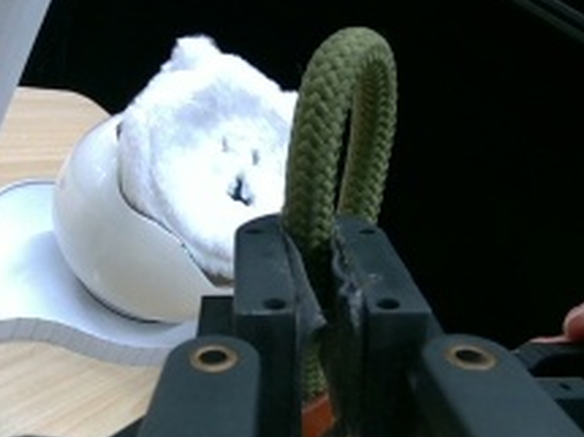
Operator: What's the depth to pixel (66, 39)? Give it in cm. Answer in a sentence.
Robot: I'd say 131.1 centimetres.
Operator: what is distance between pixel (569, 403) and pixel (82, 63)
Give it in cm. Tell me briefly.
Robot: About 132.8 centimetres, straight-line.
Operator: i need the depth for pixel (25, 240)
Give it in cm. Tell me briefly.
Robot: Estimated at 34.4 centimetres.
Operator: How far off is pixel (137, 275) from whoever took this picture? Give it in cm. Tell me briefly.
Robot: Approximately 30.0 centimetres.
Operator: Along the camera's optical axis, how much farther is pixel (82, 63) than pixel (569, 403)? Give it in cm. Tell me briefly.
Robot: Roughly 113.9 centimetres farther from the camera.
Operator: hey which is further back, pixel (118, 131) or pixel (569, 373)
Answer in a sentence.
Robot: Pixel (118, 131) is farther.
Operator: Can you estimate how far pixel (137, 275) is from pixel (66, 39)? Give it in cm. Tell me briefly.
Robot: roughly 118.4 centimetres
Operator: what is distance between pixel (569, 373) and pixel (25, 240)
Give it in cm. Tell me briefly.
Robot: Looks like 29.3 centimetres.
